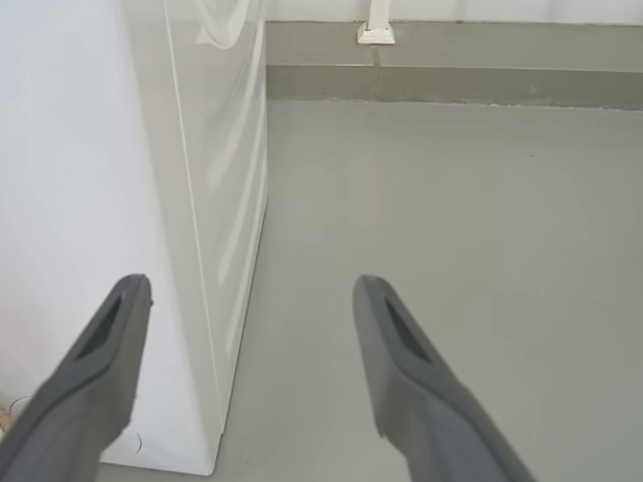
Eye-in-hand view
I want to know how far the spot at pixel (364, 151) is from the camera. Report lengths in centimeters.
88.9

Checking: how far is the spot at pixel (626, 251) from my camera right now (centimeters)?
72.4

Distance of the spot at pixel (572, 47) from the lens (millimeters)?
1074

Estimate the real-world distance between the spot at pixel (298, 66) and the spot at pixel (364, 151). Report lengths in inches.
9.5

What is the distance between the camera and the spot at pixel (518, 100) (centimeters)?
102.1

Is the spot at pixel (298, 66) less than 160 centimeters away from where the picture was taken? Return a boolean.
True

